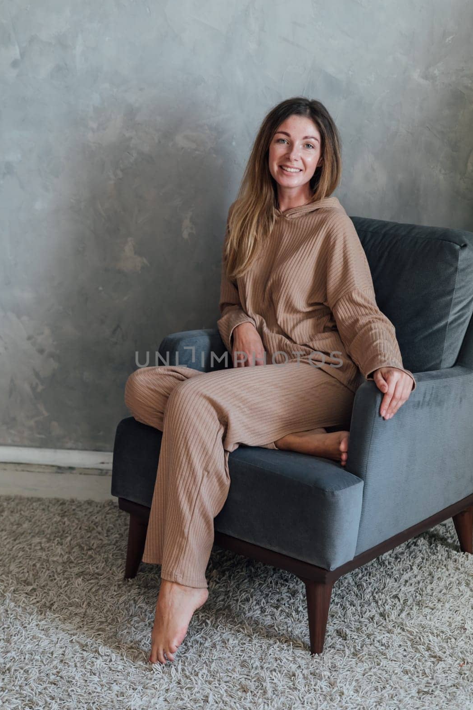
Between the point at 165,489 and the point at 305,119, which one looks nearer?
the point at 165,489

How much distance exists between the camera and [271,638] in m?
1.61

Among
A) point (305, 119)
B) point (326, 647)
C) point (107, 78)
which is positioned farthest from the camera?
point (107, 78)

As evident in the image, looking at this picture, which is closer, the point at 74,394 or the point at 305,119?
the point at 305,119

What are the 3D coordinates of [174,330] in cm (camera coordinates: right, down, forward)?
(-23, -9, 252)

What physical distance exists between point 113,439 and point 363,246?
1.18m

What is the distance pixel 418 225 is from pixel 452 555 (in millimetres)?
1005

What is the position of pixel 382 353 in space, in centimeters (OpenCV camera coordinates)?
(35, 0, 164)

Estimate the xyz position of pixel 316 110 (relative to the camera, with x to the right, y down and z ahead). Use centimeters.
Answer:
(23, -70, 199)

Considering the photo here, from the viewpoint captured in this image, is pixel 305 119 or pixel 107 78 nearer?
pixel 305 119

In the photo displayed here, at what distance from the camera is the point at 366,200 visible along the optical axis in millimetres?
2327

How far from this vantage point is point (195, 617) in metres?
1.69

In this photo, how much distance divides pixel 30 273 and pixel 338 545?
157 cm

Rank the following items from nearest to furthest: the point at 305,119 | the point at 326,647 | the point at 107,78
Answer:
the point at 326,647
the point at 305,119
the point at 107,78

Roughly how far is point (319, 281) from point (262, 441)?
502mm

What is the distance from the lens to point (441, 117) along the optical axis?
222 cm

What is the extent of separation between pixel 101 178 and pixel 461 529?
165 cm

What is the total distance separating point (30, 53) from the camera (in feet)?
7.73

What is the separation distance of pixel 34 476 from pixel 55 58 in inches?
58.0

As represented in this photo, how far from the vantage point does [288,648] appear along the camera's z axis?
158 centimetres

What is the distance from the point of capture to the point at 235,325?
1.99 metres

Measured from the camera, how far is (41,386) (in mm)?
2584

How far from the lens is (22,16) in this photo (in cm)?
233
